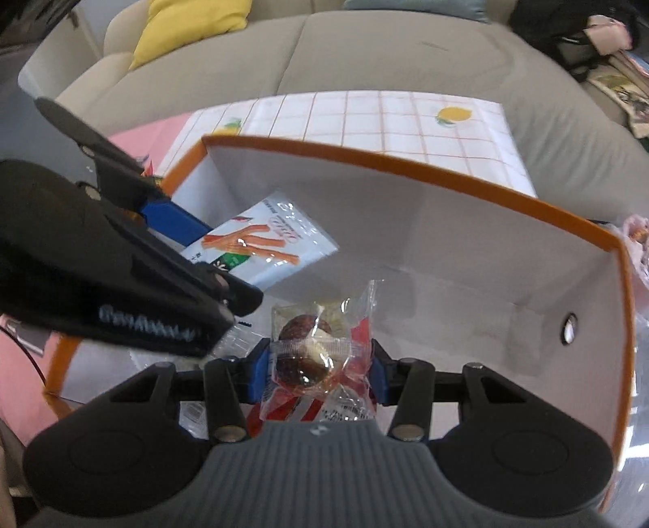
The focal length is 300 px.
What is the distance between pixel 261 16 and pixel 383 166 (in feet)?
3.508

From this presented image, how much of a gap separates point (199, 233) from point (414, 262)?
0.158 metres

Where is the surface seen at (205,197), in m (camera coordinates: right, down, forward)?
(-0.093, -0.062, 0.229)

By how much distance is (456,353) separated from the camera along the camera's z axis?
21.3 cm

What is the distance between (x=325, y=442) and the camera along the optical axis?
0.053 m

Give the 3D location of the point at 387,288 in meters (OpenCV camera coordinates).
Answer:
(0.055, 0.012, 0.245)

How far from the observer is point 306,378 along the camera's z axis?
12.7 cm

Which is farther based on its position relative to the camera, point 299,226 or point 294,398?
point 299,226

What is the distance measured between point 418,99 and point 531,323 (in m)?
0.351

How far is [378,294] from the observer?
24.4 centimetres

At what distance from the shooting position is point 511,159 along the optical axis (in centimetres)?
31.7

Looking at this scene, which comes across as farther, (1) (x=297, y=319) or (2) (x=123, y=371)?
(2) (x=123, y=371)

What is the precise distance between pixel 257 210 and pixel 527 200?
0.164 m

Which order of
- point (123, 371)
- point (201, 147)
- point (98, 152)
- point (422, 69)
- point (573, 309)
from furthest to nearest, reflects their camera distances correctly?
point (422, 69) > point (123, 371) > point (201, 147) > point (573, 309) > point (98, 152)

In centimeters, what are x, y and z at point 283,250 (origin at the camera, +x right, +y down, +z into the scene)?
(-2.1, -1.3, 17.3)

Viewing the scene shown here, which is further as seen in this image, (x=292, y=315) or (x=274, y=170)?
(x=274, y=170)

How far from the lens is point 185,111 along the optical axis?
481 mm

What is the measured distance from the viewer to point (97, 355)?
0.831 ft

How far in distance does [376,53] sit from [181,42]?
659 millimetres

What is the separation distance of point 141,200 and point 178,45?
952mm

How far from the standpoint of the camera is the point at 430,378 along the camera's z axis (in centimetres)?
8.3

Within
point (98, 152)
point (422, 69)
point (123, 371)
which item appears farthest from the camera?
point (422, 69)

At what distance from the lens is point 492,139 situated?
0.330 m
